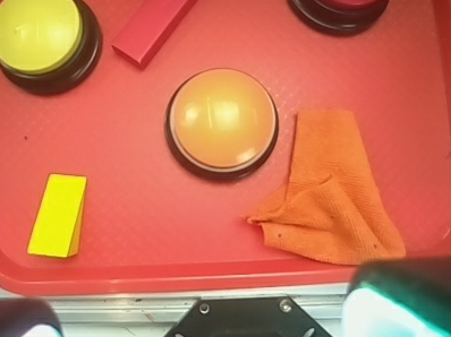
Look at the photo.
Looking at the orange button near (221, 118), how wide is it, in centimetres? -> Approximately 8.4 centimetres.
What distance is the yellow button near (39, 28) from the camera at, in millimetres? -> Approximately 271 millimetres.
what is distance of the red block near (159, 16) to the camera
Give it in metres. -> Approximately 0.292 metres.
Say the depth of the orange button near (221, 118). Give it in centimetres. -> Approximately 27.6 centimetres.
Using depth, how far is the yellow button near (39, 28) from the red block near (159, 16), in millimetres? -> Approximately 91 millimetres.
